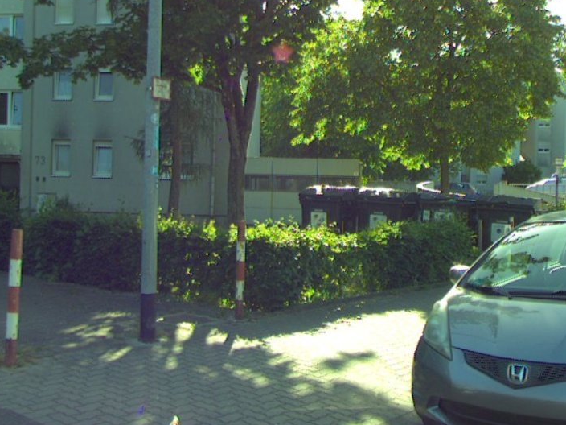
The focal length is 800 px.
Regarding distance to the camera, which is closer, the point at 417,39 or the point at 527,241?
the point at 527,241

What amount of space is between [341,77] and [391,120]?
182cm

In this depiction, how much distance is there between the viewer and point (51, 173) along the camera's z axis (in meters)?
27.9

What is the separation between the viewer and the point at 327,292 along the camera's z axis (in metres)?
10.6

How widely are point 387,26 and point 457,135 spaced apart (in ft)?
11.1

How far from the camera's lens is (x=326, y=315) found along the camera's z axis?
9384mm

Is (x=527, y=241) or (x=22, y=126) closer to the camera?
(x=527, y=241)

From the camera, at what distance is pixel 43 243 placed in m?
11.9

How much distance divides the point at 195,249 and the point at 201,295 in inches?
29.5

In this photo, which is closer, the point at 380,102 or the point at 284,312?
the point at 284,312

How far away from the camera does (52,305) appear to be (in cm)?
917

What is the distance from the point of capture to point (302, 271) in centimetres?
1000

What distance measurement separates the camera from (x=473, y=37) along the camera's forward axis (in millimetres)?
21802

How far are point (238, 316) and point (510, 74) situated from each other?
15.1 meters

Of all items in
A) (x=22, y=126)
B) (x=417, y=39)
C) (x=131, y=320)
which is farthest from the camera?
(x=22, y=126)

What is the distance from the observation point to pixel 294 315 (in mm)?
9183

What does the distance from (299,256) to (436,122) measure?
44.0 ft

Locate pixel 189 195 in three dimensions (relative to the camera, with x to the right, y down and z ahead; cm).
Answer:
(-326, -56, 2750)

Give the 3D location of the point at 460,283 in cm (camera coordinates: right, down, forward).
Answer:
(119, 46, 561)

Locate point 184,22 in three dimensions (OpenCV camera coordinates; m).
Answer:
(-1.43, -2.63, 11.39)

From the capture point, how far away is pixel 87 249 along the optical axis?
1119cm

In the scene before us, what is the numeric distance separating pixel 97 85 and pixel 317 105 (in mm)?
9485

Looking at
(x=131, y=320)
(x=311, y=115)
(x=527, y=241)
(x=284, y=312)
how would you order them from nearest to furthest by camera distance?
(x=527, y=241) → (x=131, y=320) → (x=284, y=312) → (x=311, y=115)
